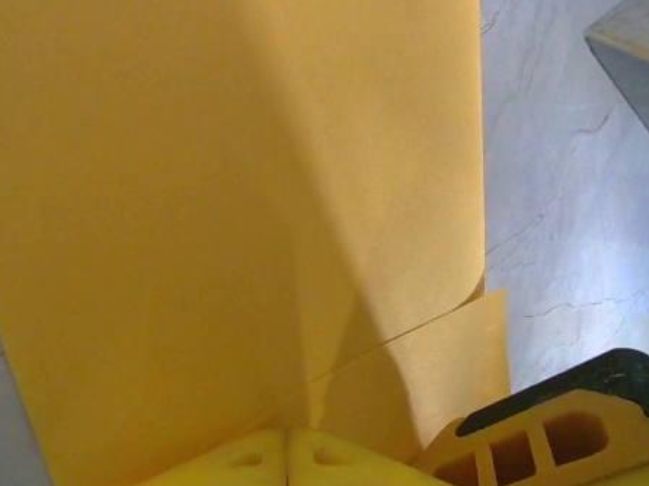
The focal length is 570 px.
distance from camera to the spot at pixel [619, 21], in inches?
3.1 in
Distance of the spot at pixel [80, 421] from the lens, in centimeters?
6.8 cm
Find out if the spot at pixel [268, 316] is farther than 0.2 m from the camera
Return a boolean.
False
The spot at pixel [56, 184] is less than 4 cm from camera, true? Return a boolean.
False
